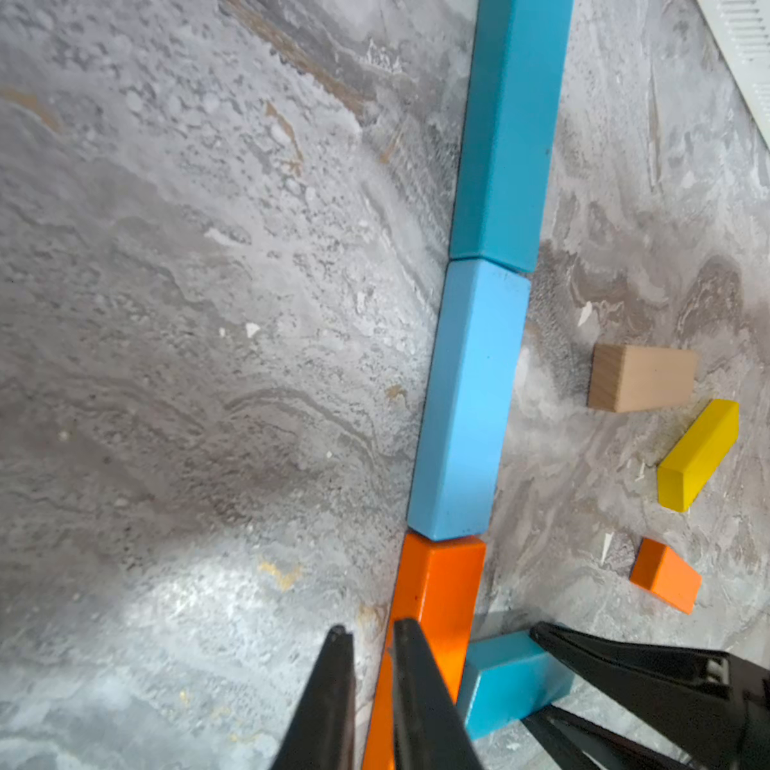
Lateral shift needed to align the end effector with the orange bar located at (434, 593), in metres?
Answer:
Right by 0.020 metres.
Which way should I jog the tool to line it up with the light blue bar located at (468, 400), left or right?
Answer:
Right.
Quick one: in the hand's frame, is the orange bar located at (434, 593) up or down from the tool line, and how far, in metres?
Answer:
Down by 0.034 metres.
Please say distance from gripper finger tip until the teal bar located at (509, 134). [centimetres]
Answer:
13.7 centimetres.
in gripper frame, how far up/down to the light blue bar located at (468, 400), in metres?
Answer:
Up by 0.023 metres.
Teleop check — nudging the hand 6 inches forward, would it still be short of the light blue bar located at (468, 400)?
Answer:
No.
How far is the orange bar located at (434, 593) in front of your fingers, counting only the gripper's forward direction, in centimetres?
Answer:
3.9 centimetres.
